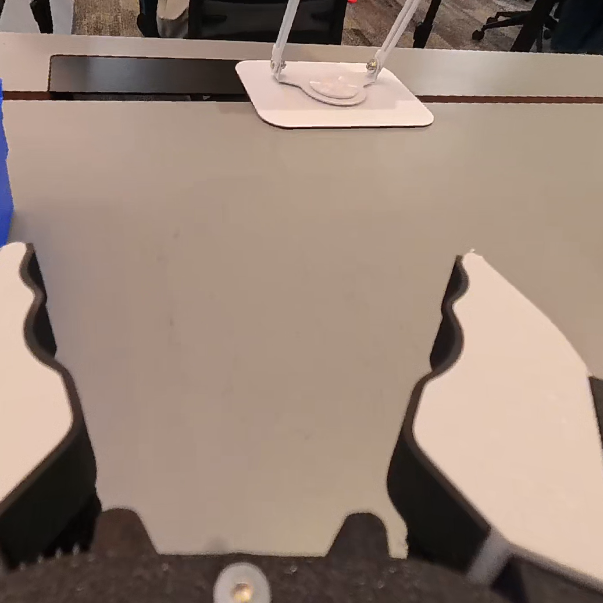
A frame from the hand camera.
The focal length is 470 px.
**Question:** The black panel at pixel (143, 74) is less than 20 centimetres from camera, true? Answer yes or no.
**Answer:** No

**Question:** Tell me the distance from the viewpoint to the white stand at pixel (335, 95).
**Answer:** The white stand at pixel (335, 95) sits about 56.5 centimetres away.

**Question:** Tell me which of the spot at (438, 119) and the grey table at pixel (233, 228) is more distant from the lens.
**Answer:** The farther one is the spot at (438, 119).

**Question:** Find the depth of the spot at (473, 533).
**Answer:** 6.7 centimetres from the camera.

